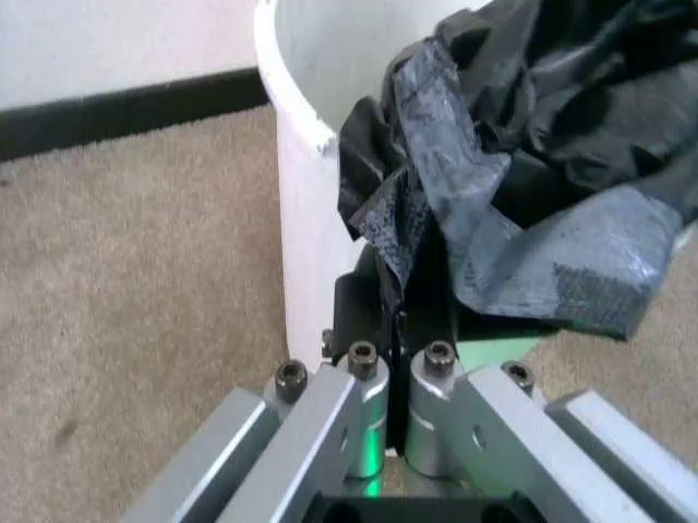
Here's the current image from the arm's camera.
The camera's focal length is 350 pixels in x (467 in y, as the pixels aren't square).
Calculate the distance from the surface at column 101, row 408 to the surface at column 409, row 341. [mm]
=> ~355mm
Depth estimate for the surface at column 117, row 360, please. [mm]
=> ~359mm
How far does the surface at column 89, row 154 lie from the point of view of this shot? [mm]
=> ~484mm
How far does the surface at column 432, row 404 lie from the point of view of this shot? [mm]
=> ~88mm
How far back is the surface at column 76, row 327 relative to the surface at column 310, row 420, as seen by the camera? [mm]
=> ~295mm
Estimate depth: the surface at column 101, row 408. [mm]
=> ~334mm
